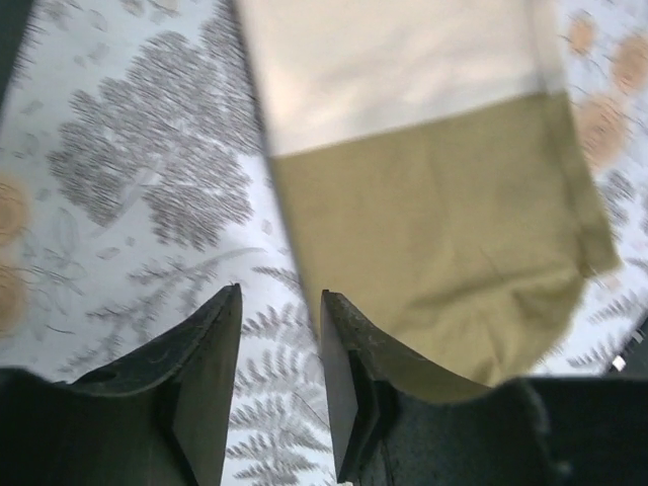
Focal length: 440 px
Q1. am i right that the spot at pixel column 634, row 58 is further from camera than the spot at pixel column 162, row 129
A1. yes

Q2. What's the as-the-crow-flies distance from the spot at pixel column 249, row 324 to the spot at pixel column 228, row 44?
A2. around 0.133 m

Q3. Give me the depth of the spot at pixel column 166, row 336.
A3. around 0.096 m

